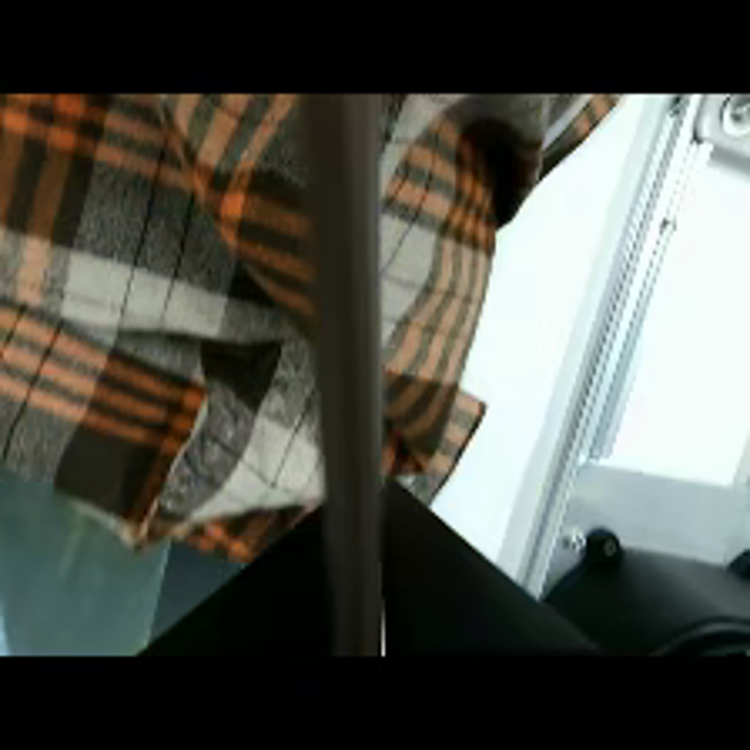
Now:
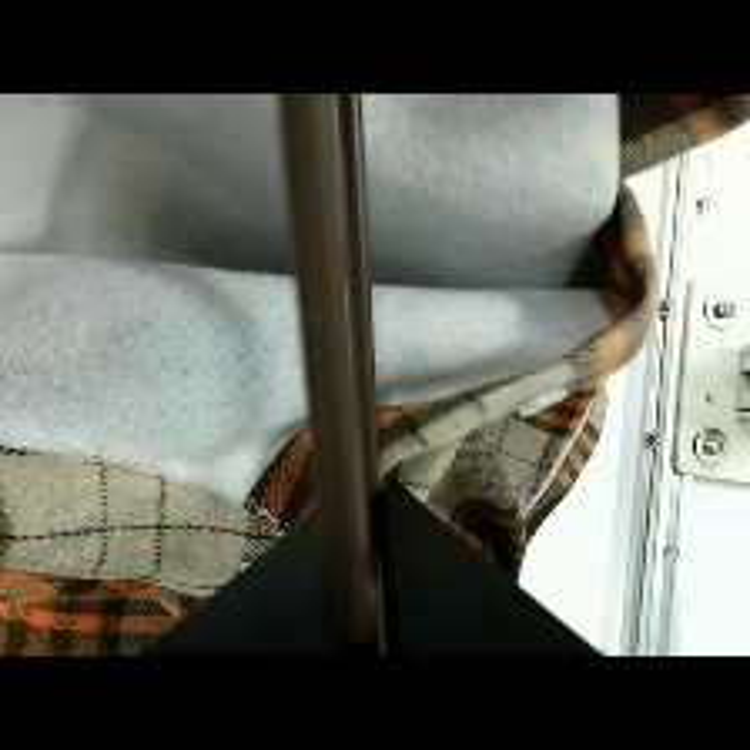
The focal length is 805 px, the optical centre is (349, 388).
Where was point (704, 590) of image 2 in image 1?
[694, 274]
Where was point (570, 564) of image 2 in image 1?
[559, 218]
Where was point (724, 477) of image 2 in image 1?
[747, 154]
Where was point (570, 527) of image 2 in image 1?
[566, 179]
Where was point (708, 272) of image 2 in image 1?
out of view
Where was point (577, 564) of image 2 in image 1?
[566, 220]
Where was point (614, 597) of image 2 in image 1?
[597, 262]
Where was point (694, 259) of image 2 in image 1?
out of view
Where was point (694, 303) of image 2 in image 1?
out of view
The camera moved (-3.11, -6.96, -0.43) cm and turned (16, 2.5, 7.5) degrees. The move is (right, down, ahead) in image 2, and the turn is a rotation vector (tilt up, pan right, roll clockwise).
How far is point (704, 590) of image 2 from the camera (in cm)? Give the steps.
Same point in image 1: (694, 274)
Lens distortion: small
Without the rotation = (694, 274) rotated by (-16, -2.5, -7.5) degrees = (648, 459)
Parallax in y = 459 − 590 = -131 px
Pixels from centre = 459 − 388 = 71 px
Depth = (focal length × move down − pixels from centre × move ahead) ÷ parallax = (805 × (-6.96) − 71 × (-0.43)) ÷ (-131) = (-5602.8 − (-30.53)) ÷ (-131) = -5572.27 ÷ (-131) = 42.5 cm
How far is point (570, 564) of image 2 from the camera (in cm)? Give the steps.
Same point in image 1: (559, 218)
Lens distortion: small
Without the rotation = (559, 218) rotated by (-16, -2.5, -7.5) degrees = (509, 423)
Parallax in y = 423 − 564 = -141 px
Pixels from centre = 423 − 388 = 35 px
Depth = (focal length × move down − pixels from centre × move ahead) ÷ parallax = (805 × (-6.96) − 35 × (-0.43)) ÷ (-141) = (-5602.8 − (-15.05)) ÷ (-141) = -5587.75 ÷ (-141) = 39.6 cm
